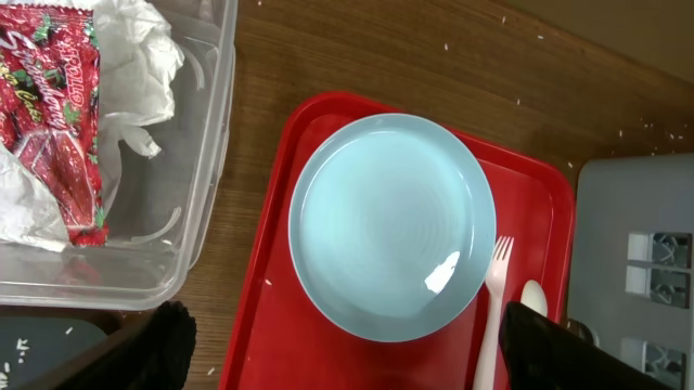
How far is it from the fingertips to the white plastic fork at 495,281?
275 mm
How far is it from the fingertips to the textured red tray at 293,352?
207 mm
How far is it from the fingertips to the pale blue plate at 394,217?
213 mm
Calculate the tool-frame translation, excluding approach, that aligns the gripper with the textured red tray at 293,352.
42 mm to the left, 161 mm down
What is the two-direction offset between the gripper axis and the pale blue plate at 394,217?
40 mm to the right, 78 mm down
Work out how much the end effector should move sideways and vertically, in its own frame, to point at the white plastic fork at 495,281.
138 mm to the right, 144 mm down
